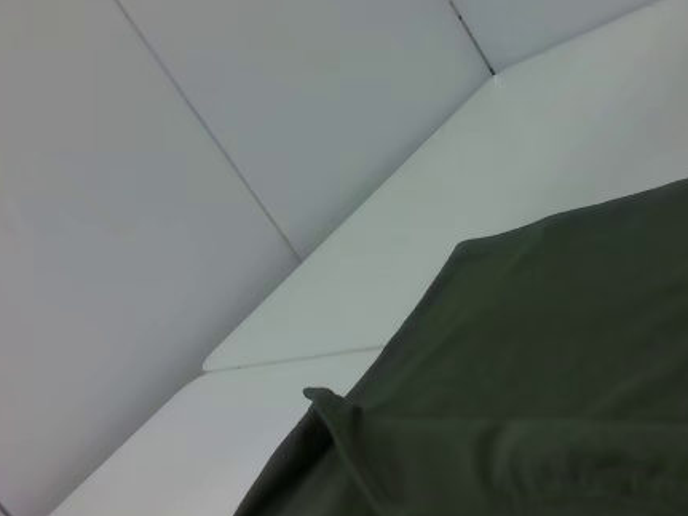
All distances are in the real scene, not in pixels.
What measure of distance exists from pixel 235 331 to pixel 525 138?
342 millimetres

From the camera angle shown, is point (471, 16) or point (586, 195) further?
point (471, 16)

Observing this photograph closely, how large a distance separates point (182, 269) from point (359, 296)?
21.8 cm

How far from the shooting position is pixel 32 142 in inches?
34.62

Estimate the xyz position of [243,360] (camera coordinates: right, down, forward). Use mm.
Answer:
(-89, 91, 862)

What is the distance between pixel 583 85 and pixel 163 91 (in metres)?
0.418

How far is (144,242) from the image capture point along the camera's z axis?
3.061 ft

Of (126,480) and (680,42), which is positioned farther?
(680,42)

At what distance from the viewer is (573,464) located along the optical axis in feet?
1.429

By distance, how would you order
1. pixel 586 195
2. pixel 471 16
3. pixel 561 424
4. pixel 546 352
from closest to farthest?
1. pixel 561 424
2. pixel 546 352
3. pixel 586 195
4. pixel 471 16

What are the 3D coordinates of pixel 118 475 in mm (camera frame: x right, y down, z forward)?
(-184, 178, 802)

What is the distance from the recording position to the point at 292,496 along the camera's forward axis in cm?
55.9

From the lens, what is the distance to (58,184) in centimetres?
89.0

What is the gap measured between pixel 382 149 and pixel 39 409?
480mm

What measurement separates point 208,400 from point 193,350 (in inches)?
5.17

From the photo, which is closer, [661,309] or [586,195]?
[661,309]

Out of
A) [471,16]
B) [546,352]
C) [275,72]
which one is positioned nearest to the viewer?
[546,352]

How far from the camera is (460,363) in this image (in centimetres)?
58.9

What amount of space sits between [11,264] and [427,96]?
53.8 centimetres

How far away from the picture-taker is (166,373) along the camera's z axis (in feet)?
3.063

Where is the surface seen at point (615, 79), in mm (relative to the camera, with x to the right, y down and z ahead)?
(258, -170, 918)

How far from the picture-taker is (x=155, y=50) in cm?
95.9

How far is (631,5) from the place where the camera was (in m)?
1.071
